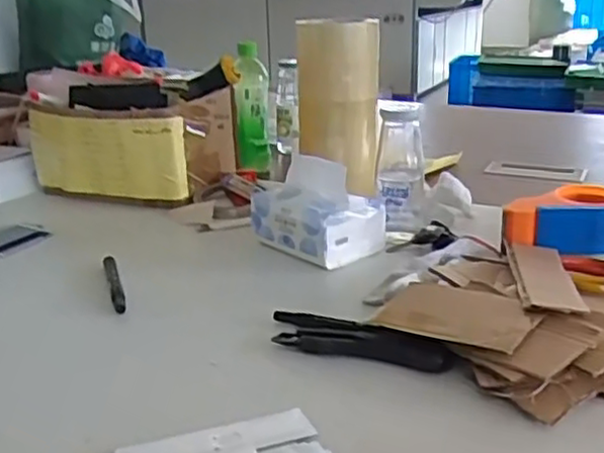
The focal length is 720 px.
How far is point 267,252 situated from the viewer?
848 millimetres

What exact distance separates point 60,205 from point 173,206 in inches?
6.44

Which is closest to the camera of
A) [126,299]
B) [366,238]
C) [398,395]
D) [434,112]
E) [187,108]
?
[398,395]

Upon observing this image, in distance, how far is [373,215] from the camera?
0.825 metres

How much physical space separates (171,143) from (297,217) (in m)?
0.257

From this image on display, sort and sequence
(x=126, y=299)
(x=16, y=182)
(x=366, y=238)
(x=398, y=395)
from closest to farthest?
(x=398, y=395) → (x=126, y=299) → (x=366, y=238) → (x=16, y=182)

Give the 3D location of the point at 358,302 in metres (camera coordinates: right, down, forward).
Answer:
(0.056, 0.076, 0.709)

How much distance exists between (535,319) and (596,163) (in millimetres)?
711

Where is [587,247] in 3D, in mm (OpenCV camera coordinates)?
(325, 24, 806)

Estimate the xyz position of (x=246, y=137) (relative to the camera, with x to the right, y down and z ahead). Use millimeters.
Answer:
(-90, -145, 1164)

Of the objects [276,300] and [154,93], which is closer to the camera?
[276,300]

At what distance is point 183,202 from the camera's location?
1009mm

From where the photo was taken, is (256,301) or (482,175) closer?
(256,301)

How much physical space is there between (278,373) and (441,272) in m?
0.211

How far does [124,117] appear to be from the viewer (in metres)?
0.969

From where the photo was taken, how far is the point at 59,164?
41.15 inches

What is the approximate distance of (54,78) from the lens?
1073 mm

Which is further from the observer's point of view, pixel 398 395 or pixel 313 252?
pixel 313 252

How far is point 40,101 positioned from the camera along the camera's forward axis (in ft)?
3.376

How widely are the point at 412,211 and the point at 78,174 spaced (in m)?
0.476

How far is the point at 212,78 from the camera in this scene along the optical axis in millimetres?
1049

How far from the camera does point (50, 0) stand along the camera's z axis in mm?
1530

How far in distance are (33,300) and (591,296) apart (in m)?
0.555
